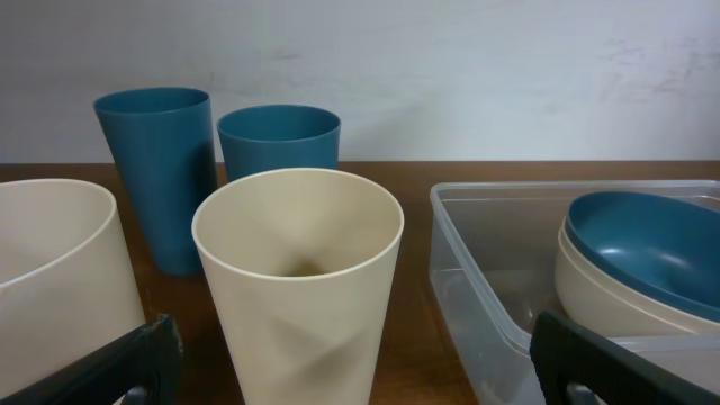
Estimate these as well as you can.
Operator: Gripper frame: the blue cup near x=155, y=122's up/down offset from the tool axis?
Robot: Offset is 0.006 metres up.
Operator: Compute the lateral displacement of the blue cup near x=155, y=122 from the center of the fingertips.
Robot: Roughly 0.158 metres left.
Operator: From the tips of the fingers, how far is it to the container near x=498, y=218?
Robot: roughly 0.297 metres
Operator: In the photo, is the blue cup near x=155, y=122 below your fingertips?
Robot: No.
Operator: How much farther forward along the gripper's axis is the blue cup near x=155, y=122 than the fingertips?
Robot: Roughly 0.207 metres ahead of the tips.
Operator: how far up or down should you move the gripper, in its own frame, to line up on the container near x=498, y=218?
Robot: The gripper should go 0.099 metres down.
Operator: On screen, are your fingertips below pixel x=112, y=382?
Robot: No.
